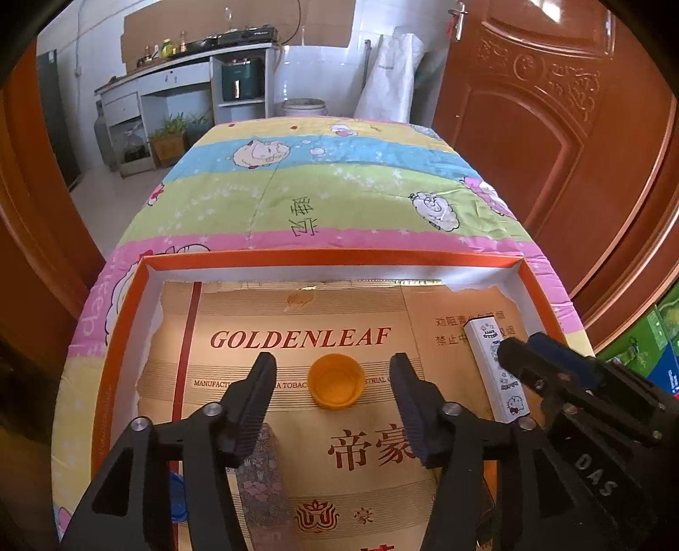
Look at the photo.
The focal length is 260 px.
Determine the physical width of the yellow-orange cap.
[A] 0.8 inches
[B] 1.2 inches
B
How far is the yellow-orange cap from me, looking through this camera?
[A] 3.3 inches
[B] 5.4 inches
B
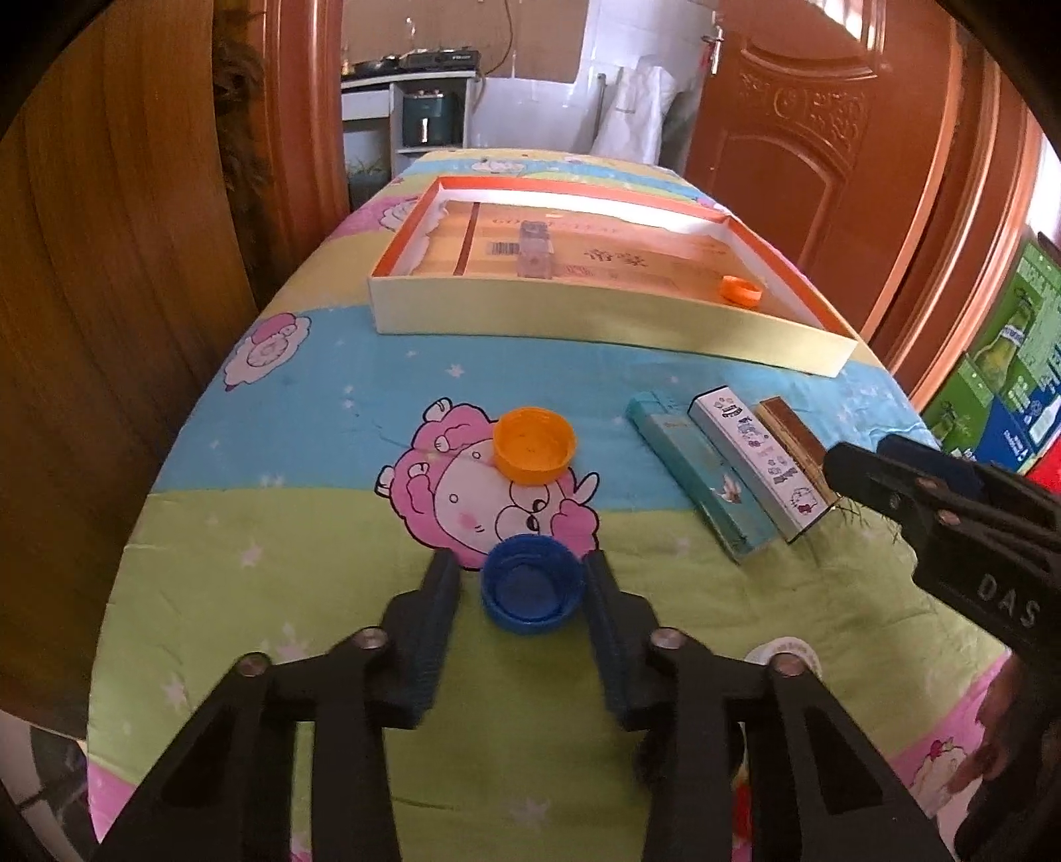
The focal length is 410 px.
Determine the physical width of the orange cap located at <536, 441>.
[A] 1.2 inches
[B] 0.6 inches
A
How far is the blue cap located at <532, 587> from me, looking through this camera?
[A] 7.8 inches
[B] 4.7 inches
[C] 12.9 inches
B
